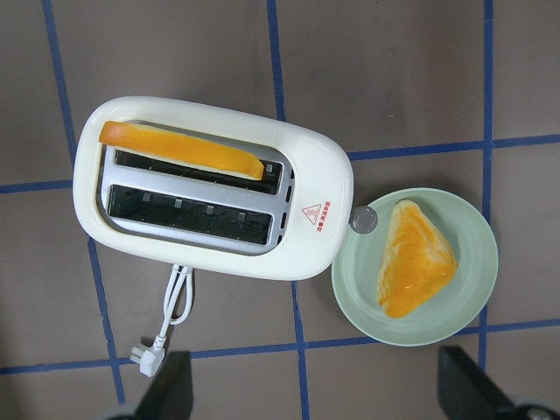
Is the spot at (x=92, y=157) nearer the camera than the spot at (x=356, y=269), or is it the reverse? Answer in a sentence.

The spot at (x=92, y=157) sits closer.

Are the camera and the spot at (x=31, y=24) less than 200 millimetres apart?

nope

Estimate the extra distance from the camera to the spot at (x=196, y=326) compared with the spot at (x=185, y=149). Tell me briefly.

About 279 millimetres.

From where this photo was taken, how far away is the spot at (x=209, y=395)? Tell me briefly.

545 millimetres.

Are the camera and the spot at (x=455, y=225) separated by more than 1000 millimetres?

nope

The spot at (x=196, y=326) from the spot at (x=455, y=225), distance? Answer in a sentence.

I get 347 millimetres.

From the spot at (x=31, y=24), how far is the spot at (x=209, y=395)? Tell me briefly.

498 millimetres

